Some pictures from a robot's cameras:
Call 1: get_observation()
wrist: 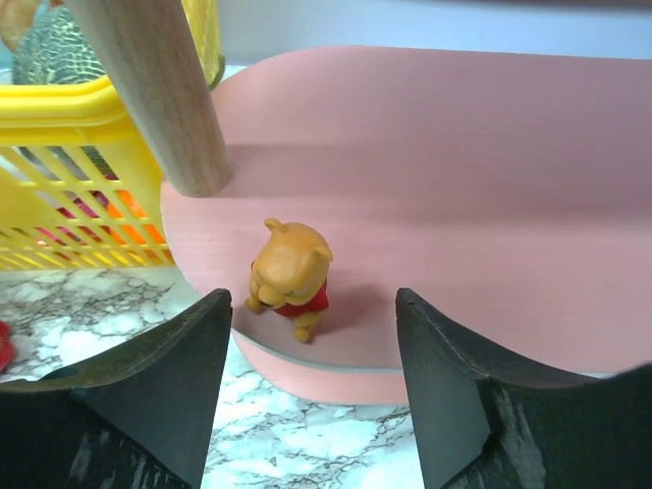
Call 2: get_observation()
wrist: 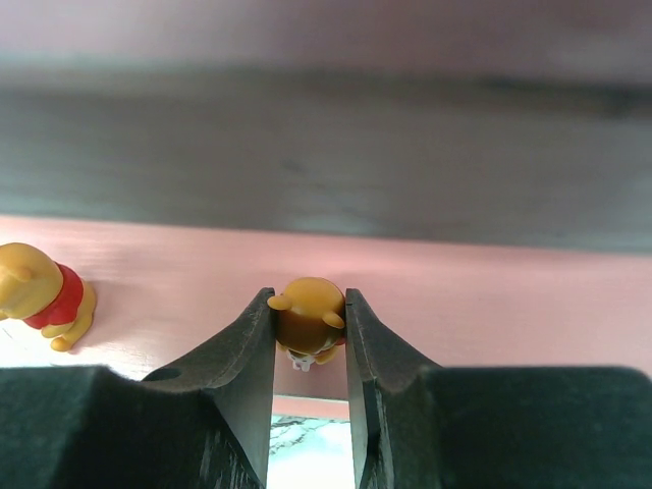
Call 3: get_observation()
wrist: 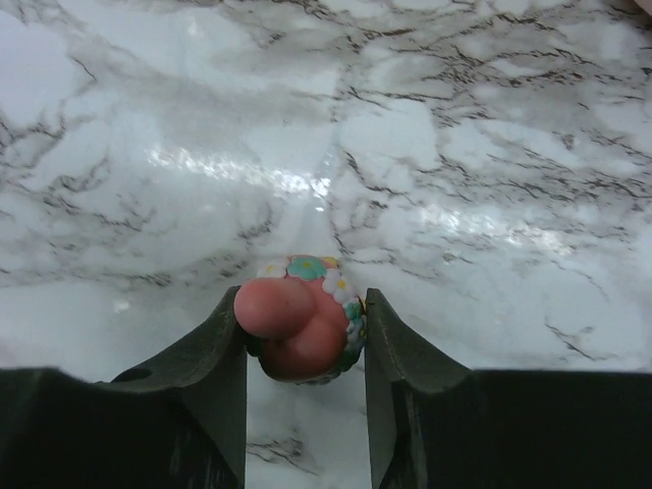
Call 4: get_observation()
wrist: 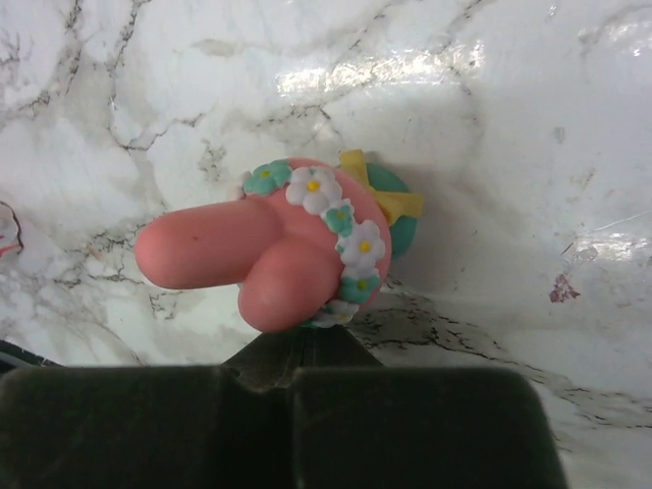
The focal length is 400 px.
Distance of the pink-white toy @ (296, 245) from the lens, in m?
0.081 m

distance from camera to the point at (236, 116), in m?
0.147 m

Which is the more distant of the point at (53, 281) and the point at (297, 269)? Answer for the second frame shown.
The point at (297, 269)

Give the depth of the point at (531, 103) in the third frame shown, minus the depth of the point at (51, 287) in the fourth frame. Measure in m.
-0.082 m

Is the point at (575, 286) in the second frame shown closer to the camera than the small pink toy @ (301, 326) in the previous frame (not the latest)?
No

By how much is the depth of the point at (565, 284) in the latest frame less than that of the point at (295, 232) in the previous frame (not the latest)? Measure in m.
0.063 m

